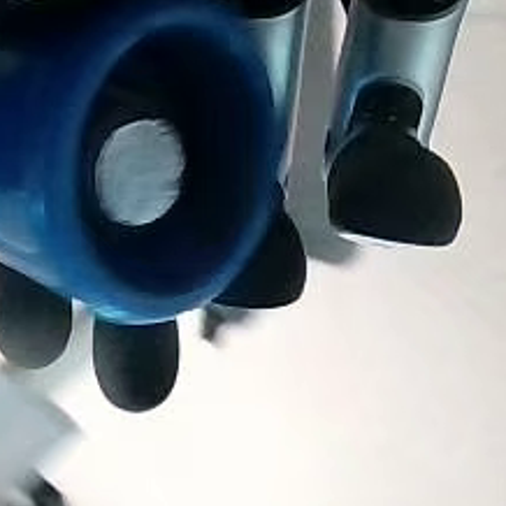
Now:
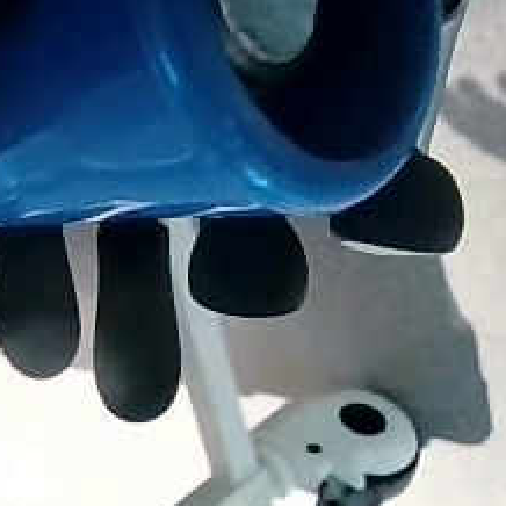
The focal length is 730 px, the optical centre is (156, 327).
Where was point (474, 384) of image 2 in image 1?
hidden
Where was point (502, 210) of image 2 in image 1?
hidden
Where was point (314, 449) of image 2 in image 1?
hidden
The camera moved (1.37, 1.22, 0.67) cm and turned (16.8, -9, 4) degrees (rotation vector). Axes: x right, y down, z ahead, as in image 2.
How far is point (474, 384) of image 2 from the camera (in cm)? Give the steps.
Match in image 1: hidden, so can't triangulate
Depth ~ 54.2 cm
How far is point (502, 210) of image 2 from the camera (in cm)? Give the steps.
Match in image 1: hidden, so can't triangulate
Depth ~ 48.3 cm
